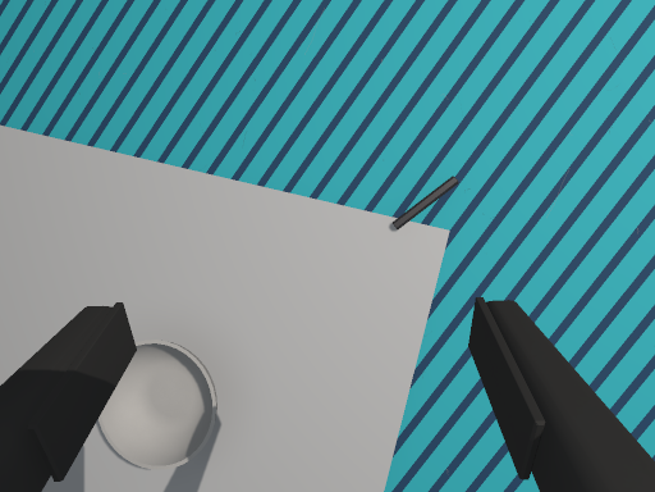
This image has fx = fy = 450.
Compute the depth of the spot at (603, 273) in camera coordinates. Give it in mm. Answer: 337 millimetres
Estimate, in the real 3D scene, the distance from the spot at (603, 273) to the bowl at pixel (160, 406). Give it in mm. Answer: 369 millimetres
Camera-to-bowl at pixel (160, 406) range? Give it in mm. Answer: 384 millimetres
Please report the distance between the lens and the spot at (465, 491). Give it in mm. Answer: 352 millimetres
I want to know how far the spot at (12, 13) is from the camera. Give it in mm. Answer: 417 millimetres
What depth does the camera see the spot at (365, 163) at? Give it in mm. Answer: 365 millimetres
If you measured from the camera, would the spot at (445, 262) or the spot at (44, 21) be closer? Answer: The spot at (445, 262)
